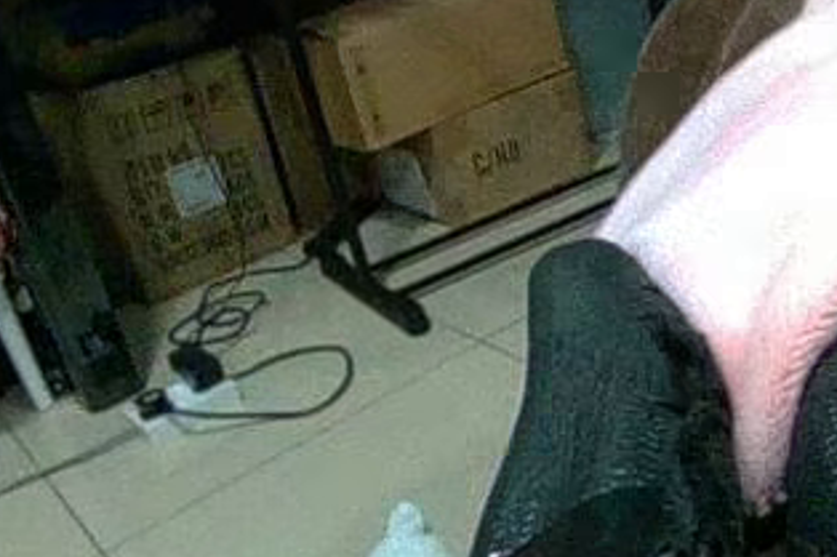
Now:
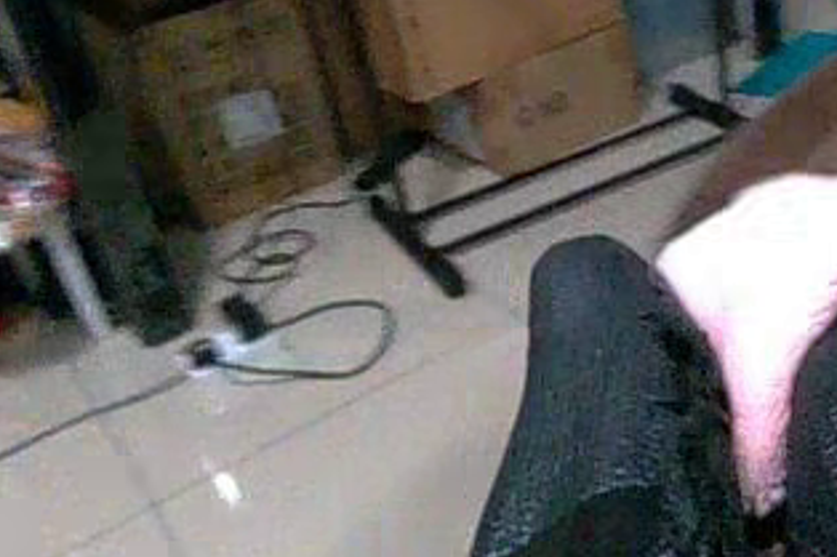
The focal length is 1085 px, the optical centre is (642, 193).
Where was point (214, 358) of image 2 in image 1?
[168, 406]
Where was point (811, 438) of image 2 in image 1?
on the gripper
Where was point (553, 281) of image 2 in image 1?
on the gripper
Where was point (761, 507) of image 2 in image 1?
on the gripper
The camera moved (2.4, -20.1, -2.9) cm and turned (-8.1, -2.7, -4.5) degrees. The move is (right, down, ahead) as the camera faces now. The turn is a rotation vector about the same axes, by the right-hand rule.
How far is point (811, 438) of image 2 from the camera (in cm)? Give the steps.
Same point in image 1: it moves with the camera, so can't triangulate
Depth ≈ 6.8 cm
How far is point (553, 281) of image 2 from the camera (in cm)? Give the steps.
Same point in image 1: it moves with the camera, so can't triangulate
Depth ≈ 9.2 cm
